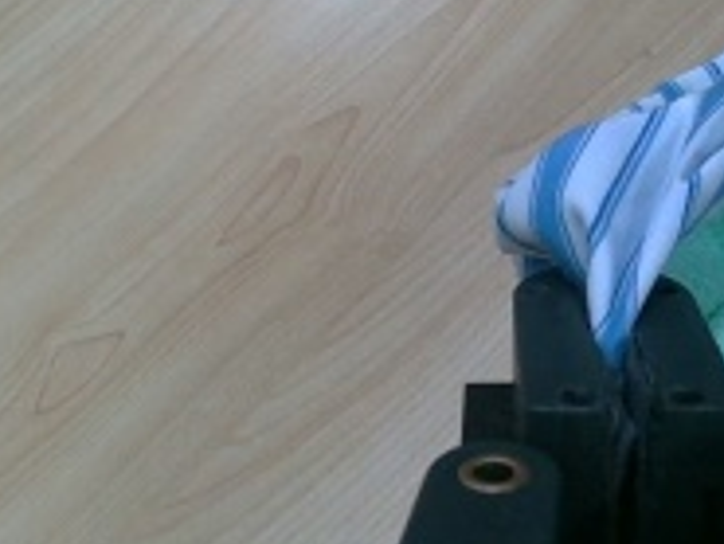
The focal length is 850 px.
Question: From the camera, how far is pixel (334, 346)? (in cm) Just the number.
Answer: 24.3

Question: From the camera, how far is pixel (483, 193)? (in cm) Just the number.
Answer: 25.4

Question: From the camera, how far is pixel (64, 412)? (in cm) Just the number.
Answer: 25.4

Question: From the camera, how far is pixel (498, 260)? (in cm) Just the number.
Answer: 24.3

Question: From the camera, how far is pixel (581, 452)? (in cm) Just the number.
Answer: 7.5

